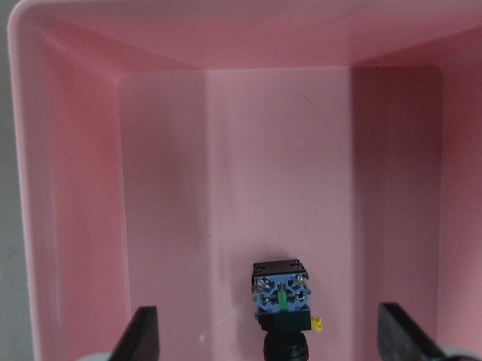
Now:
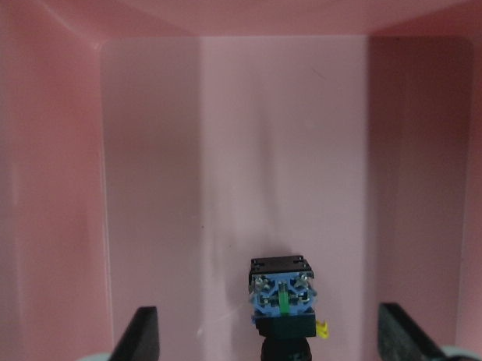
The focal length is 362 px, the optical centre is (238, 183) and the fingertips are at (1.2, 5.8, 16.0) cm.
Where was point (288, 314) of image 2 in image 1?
[286, 311]
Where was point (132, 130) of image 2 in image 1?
[146, 152]
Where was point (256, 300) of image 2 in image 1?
[258, 299]
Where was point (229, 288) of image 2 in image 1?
[234, 289]
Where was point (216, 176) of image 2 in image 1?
[220, 191]
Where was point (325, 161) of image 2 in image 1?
[316, 175]
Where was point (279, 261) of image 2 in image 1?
[278, 264]
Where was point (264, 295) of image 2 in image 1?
[265, 294]
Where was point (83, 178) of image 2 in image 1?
[106, 194]
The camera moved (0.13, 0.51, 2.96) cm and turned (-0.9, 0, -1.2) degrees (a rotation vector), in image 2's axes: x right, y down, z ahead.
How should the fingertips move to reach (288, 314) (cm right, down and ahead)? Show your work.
Match in image 1: (286, 311)
Lens distortion: small
Corrected for the turn = (286, 311) rotated by (0.9, 0, 1.2) degrees = (283, 306)
Shift in y = 306 - 314 = -8 px, too small to triangulate
Depth by eye: about 19.0 cm
Right of the camera = (x - centre x) * depth / focal length = (288 - 238) * 19.0 / 362 = 2.6 cm
Down from the camera = (y - centre y) * depth / focal length = (314 - 183) * 19.0 / 362 = 6.9 cm
Offset = (right, down, depth) - fingertips = (2.6, 6.9, 19.0) - (1.2, 5.8, 16.0) = (1.4, 1.1, 3.0) cm
Between the fingers? no
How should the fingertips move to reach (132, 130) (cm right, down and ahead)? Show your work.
Match in image 1: (146, 152)
Lens distortion: small
Corrected for the turn = (146, 152) rotated by (0.9, 0, 1.2) degrees = (147, 144)
Shift in x = 147 - 132 = 15 px
Pixels from centre = 147 - 238 = -91 px
Depth = (focal length * move right - pixels from centre * move ahead) / shift = (362 * 0.13 - (-91) * 2.96) / 15 = (47.06 - (-269.36)) / 15 = 316.42 / 15 = 21.1 cm
Right of the camera = (x - centre x) * depth / focal length = (132 - 238) * 21.1 / 362 = -6.2 cm
Down from the camera = (y - centre y) * depth / focal length = (130 - 183) * 21.1 / 362 = -3.1 cm
Offset = (right, down, depth) - fingertips = (-6.2, -3.1, 21.1) - (1.2, 5.8, 16.0) = (-7.4, -8.9, 5.1) cm
Between the fingers? no
